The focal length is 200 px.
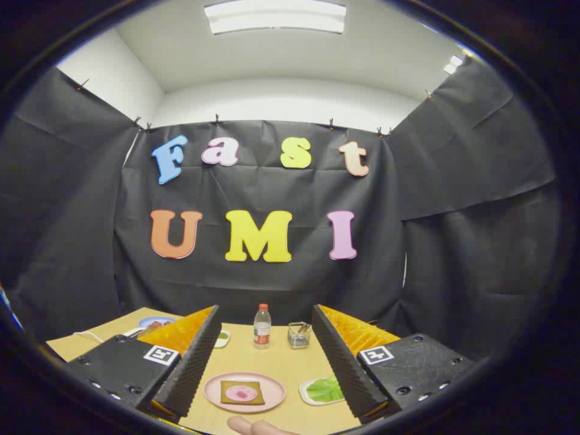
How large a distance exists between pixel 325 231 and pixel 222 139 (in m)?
0.913

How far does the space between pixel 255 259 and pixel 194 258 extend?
1.084ft

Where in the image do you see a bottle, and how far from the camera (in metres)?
(262, 327), 0.570 metres

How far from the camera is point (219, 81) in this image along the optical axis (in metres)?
1.586

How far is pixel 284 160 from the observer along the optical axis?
1.124 m

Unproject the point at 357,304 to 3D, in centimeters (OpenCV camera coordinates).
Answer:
(41.3, 57.9, 99.0)

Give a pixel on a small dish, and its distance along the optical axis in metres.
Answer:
[222, 341], 0.575 metres

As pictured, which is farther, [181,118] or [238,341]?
[181,118]

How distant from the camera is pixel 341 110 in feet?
5.095

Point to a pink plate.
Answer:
(273,393)

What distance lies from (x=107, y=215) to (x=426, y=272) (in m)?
1.836

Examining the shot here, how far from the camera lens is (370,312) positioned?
966mm

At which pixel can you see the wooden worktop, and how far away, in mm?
(298,362), 478 mm

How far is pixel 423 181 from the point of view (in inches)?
35.71

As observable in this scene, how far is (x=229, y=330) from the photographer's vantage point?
70.4 cm

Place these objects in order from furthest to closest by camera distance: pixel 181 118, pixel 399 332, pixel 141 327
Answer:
pixel 181 118 > pixel 399 332 > pixel 141 327

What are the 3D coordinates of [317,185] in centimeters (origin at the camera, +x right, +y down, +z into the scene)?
(16.1, -21.1, 111.1)

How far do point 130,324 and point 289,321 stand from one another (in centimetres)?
82.6

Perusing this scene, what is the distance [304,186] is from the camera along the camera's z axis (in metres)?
1.107

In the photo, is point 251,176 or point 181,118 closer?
point 251,176

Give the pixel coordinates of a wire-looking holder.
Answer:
[298, 335]

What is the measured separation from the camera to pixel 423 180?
2.977 ft

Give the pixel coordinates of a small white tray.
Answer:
(306, 396)
